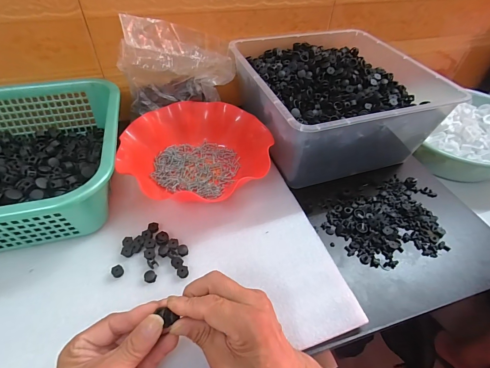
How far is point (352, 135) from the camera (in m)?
0.457
